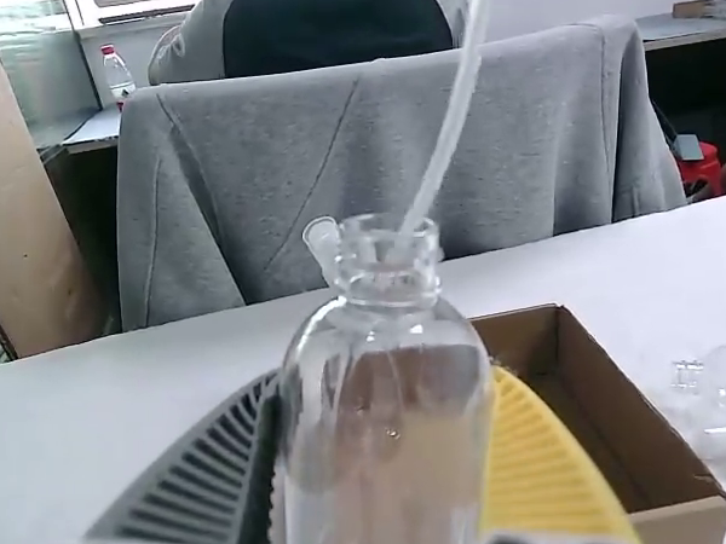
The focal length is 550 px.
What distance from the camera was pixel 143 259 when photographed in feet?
1.595

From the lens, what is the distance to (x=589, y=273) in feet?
1.498

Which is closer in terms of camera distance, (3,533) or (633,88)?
(3,533)

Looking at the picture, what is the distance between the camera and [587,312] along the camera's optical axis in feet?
1.343

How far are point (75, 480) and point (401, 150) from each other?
1.126 feet

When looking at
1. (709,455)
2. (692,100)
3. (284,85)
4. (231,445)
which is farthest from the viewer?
(692,100)

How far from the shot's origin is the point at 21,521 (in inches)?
12.31

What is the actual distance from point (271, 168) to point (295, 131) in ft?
0.128

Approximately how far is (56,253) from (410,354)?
1.365m

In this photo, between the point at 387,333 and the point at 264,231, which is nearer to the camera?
the point at 387,333

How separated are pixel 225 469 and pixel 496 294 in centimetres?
38.5

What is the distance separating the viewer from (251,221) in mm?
493

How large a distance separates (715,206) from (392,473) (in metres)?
0.557

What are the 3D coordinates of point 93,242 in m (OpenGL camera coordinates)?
(-0.748, 0.082, -1.515)

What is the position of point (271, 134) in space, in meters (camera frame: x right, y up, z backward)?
(-0.077, 0.116, -0.459)

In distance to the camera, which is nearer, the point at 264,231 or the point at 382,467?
the point at 382,467

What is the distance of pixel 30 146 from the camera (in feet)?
4.089

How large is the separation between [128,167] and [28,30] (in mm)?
1324

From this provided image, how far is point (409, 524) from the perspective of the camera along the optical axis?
102 millimetres

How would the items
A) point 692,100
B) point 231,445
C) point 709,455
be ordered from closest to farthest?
point 231,445
point 709,455
point 692,100

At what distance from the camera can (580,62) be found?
482 millimetres

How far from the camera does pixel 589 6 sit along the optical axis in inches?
86.35

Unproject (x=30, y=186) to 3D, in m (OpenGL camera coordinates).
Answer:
(-0.733, 0.188, -1.200)
